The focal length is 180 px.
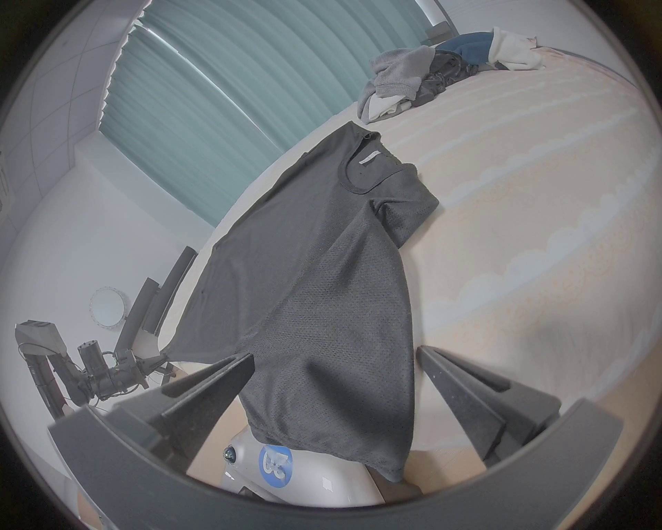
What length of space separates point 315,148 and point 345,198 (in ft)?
0.85

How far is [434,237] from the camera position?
110 millimetres

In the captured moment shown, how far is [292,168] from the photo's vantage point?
0.39 metres

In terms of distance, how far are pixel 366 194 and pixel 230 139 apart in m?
1.99

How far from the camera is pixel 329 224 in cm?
18.9

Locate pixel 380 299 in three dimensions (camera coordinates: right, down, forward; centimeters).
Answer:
(3.0, 2.1, 10.6)

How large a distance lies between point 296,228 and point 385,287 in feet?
0.56

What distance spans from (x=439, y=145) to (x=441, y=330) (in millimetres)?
197

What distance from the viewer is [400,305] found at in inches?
3.82

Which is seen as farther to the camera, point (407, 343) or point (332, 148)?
point (332, 148)

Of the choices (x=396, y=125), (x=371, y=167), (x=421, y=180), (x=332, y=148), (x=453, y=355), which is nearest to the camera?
(x=453, y=355)

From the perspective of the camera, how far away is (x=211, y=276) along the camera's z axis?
16.18 inches

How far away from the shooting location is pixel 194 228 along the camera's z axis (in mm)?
2112

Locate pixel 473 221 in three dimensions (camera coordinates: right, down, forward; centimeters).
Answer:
(9.3, -2.9, 9.5)

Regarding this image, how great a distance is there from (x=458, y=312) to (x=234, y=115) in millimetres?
2053

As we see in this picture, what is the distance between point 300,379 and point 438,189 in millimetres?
178

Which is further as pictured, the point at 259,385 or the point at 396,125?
the point at 396,125

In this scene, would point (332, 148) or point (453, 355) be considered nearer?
point (453, 355)

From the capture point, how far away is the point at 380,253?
11.6cm

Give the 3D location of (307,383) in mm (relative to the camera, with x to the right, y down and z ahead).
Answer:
(-14, 75, 100)

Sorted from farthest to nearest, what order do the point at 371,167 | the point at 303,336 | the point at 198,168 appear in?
1. the point at 198,168
2. the point at 371,167
3. the point at 303,336

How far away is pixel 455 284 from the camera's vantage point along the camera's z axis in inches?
3.39

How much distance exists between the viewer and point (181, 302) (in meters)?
0.57
